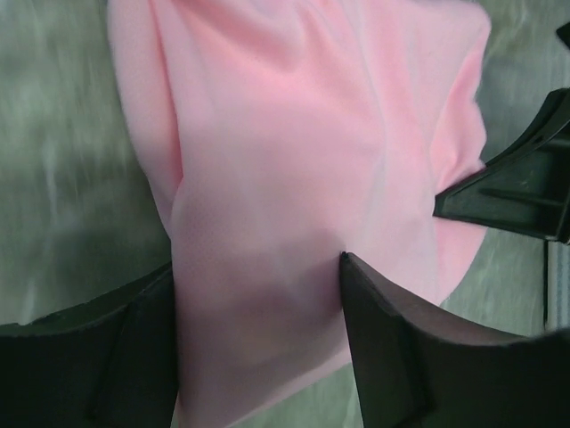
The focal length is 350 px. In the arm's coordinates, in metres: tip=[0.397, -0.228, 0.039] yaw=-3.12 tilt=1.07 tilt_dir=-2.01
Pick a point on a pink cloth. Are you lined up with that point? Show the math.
Pink cloth: at (301, 128)
Going straight down, the gripper lands at: (269, 257)
Gap right in the image ≈ 0.011 m
Gap up in the image ≈ 0.056 m
Image right, in the arm's axes = (cos(yaw), sin(yaw)) = (cos(-3.12), sin(-3.12)) = (-1.000, -0.022)
Image up, in the arm's axes = (-sin(yaw), cos(yaw)) = (0.022, -1.000)
Move = gap right · image right + gap up · image up = 0.011 · (-1.000, -0.022) + 0.056 · (0.022, -1.000) = (-0.010, -0.056) m
Target = tip + move = (0.397, -0.228) + (-0.010, -0.056) = (0.387, -0.284) m
Length of the move = √((-0.010)² + (-0.056)²) = 0.057 m
Lined up (within 0.02 m)? 0.057 ≥ 0.02, so no
